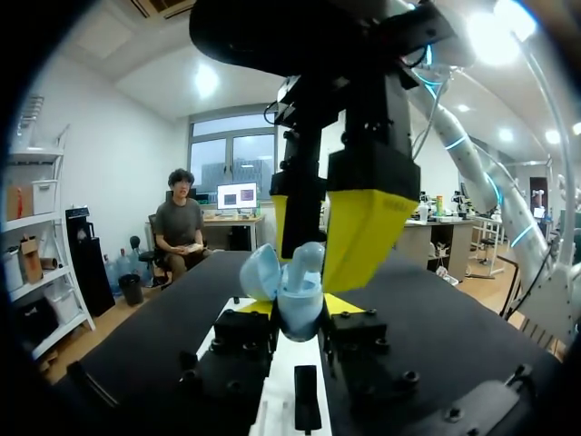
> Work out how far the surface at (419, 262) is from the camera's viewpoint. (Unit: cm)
around 137.9 centimetres
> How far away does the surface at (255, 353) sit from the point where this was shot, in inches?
around 2.7 inches
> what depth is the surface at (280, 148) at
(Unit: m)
around 2.841 metres
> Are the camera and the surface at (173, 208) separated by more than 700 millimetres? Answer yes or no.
yes
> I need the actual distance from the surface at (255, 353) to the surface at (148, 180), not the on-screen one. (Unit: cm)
around 300.6 centimetres
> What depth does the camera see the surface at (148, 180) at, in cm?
around 206.7 centimetres
